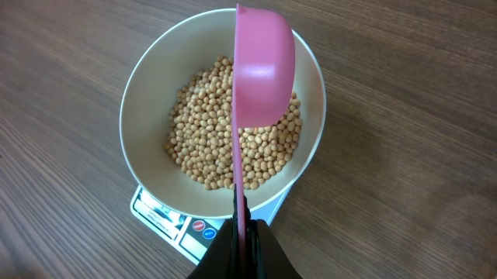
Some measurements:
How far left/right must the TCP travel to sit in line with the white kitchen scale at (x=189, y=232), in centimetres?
Left 6.2 cm
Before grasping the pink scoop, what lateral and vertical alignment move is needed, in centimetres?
Right 0.8 cm, up 6.4 cm
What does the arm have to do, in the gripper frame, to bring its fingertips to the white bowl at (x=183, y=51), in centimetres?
Left 6.0 cm, up 4.8 cm, forward 17.7 cm
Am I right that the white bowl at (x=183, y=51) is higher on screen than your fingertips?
Yes
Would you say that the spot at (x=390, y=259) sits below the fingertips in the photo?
Yes
